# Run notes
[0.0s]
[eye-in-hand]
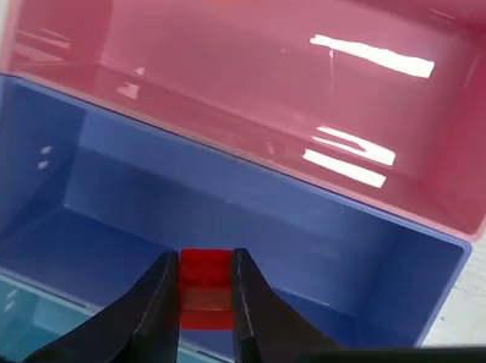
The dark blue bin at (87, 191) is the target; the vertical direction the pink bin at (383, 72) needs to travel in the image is down.
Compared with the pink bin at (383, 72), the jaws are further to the left in the image.
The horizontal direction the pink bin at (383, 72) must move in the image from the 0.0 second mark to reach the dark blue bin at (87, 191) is left.
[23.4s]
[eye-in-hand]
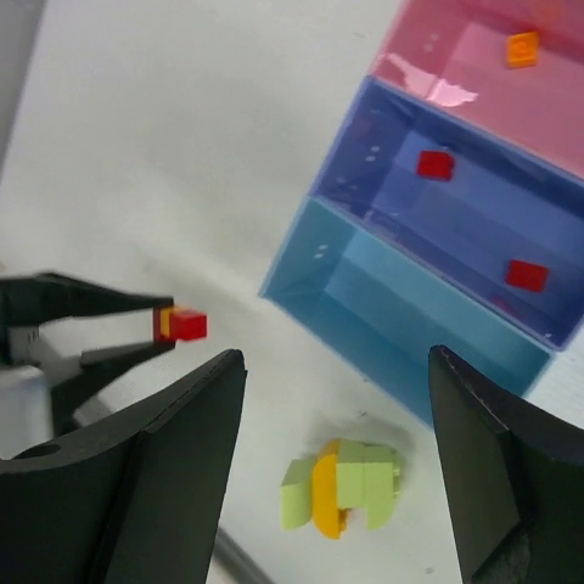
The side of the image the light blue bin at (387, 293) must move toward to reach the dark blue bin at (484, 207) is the right.
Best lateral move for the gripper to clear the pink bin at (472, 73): left.
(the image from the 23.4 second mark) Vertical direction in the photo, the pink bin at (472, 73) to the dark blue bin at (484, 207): down.
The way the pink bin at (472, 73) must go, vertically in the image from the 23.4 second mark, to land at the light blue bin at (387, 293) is down.
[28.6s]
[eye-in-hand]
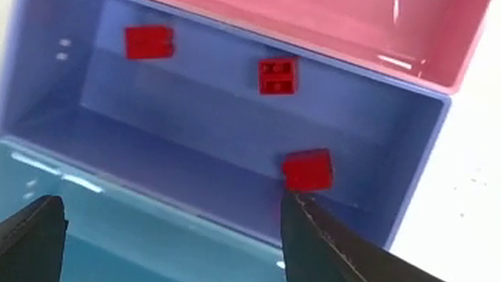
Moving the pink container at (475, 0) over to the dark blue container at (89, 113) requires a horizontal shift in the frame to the left.
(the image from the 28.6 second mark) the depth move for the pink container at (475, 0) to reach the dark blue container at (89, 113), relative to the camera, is farther
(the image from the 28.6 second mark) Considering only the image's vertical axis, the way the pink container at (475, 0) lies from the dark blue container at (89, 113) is up.
